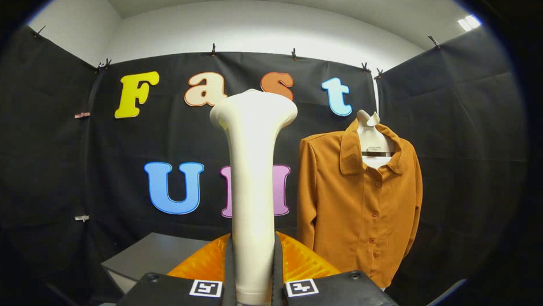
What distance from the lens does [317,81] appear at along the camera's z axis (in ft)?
3.590

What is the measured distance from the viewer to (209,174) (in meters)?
0.899

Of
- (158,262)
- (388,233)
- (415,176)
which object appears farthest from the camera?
(415,176)

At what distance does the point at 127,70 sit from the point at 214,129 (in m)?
0.727

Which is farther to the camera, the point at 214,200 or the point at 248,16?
the point at 248,16

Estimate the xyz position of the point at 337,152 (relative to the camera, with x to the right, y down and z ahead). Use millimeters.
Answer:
(173, -1, 473)

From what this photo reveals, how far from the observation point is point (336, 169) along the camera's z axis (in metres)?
0.461

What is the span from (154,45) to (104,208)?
121.9cm

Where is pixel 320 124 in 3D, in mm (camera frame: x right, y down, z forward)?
(291, -187, 1073)

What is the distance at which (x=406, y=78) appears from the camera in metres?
0.905

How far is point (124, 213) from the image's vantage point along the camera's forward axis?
73.8 cm

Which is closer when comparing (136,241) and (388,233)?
(388,233)

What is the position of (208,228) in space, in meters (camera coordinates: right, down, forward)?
(-0.318, 0.451, 0.872)

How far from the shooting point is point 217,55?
962 millimetres

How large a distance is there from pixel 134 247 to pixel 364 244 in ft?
2.236

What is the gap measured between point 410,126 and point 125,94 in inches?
65.63

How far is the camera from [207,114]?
3.010ft

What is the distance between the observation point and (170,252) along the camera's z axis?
434 mm

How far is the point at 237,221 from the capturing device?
0.392 ft

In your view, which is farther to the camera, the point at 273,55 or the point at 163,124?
the point at 273,55

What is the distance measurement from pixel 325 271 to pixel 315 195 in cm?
38.3

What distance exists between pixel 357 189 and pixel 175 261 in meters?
0.543

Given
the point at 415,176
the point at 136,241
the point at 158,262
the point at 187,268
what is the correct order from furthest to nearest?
1. the point at 136,241
2. the point at 415,176
3. the point at 158,262
4. the point at 187,268
